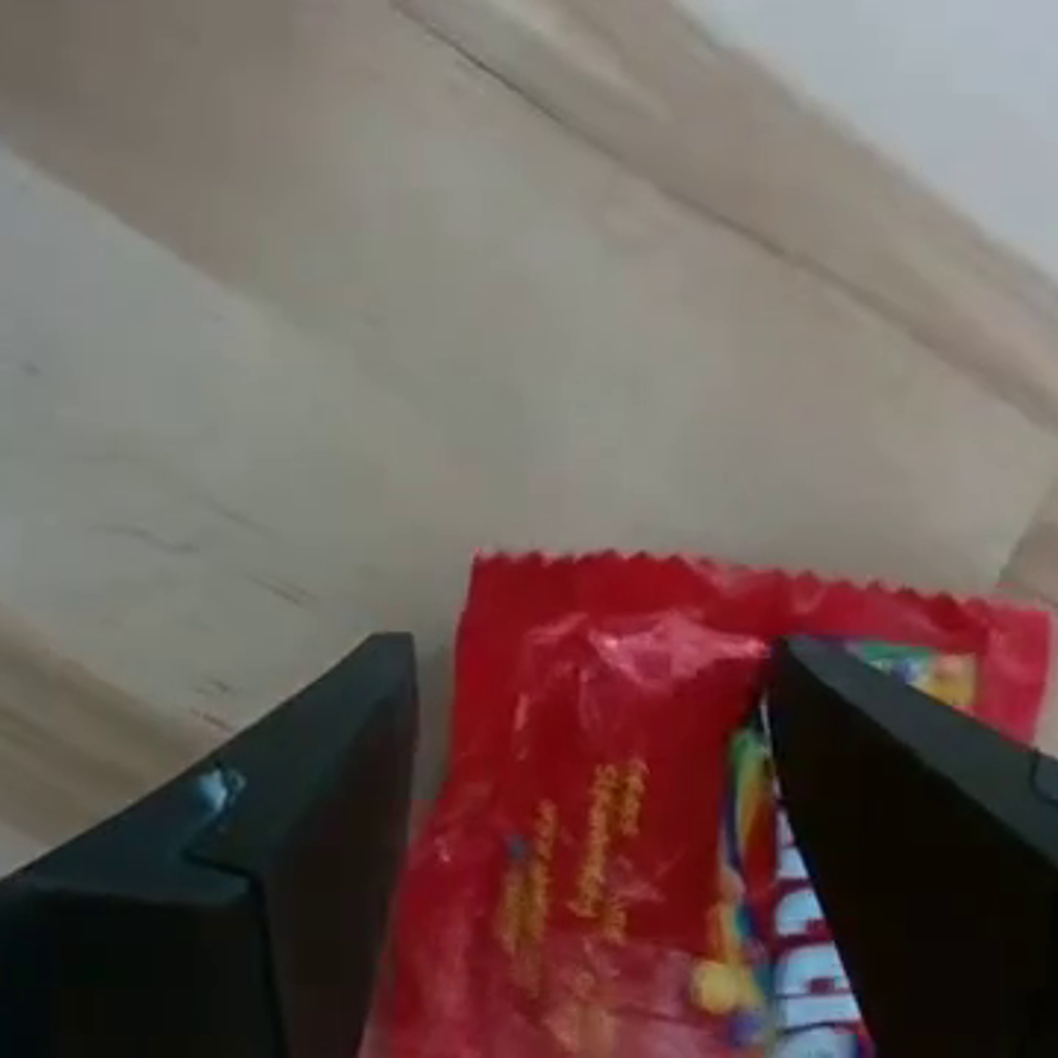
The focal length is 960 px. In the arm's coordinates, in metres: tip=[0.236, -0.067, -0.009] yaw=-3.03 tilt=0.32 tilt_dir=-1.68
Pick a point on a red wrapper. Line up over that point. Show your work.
Red wrapper: at (565, 891)
Where the gripper would land: (619, 686)
Error right in the picture ~ -0.006 m
Error up in the picture ~ -0.021 m
Picture right, in the arm's axes = (cos(yaw), sin(yaw)) = (cos(-3.03), sin(-3.03)) = (-0.994, -0.111)
Picture up, in the arm's axes = (-sin(yaw), cos(yaw)) = (0.111, -0.994)
Move = error right * picture right + error up * picture up = -0.006 * (-0.994, -0.111) + (-0.021) * (0.111, -0.994) = (0.004, 0.022) m
Goal = tip + move = (0.236, -0.067) + (0.004, 0.022) = (0.240, -0.045) m
Distance to move = sqrt(0.004**2 + 0.022**2) = 0.022 m
Lined up before moving (within 0.02 m)? 0.022 >= 0.02, so no
